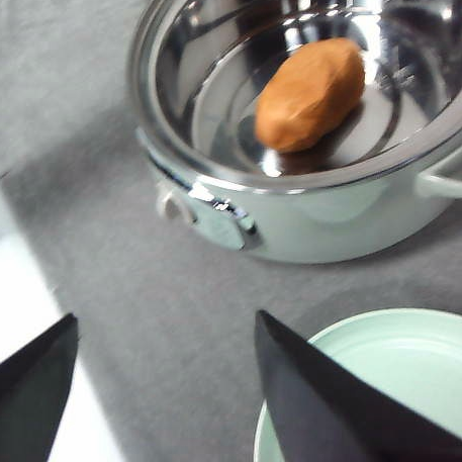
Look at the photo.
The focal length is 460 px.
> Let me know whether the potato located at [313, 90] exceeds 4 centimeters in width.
yep
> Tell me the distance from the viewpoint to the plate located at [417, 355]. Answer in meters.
About 0.309 meters.
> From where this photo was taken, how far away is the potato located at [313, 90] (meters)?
It's about 0.307 meters away.
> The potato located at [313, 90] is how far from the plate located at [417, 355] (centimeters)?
Just about 19.1 centimeters.
